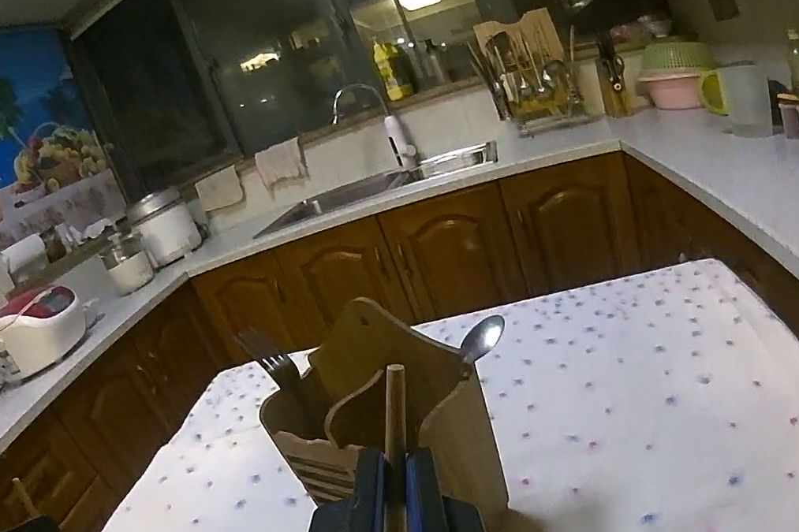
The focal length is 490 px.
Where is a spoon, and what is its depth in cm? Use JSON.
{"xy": [486, 330], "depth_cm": 27.8}
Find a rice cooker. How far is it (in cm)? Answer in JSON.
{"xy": [39, 326], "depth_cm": 103.5}
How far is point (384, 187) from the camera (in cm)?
156.1
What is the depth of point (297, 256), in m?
1.44
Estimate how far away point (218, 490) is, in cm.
49.5
